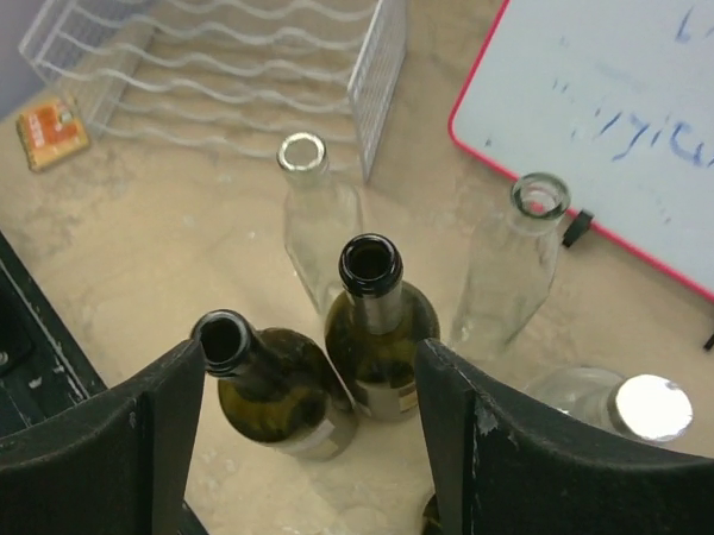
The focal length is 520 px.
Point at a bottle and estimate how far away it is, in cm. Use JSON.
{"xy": [383, 318], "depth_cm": 25.9}
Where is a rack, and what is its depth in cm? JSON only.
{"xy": [201, 74], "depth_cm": 68.6}
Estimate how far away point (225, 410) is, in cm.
31.2
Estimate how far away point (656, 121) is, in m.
0.438
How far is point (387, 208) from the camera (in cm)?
56.9
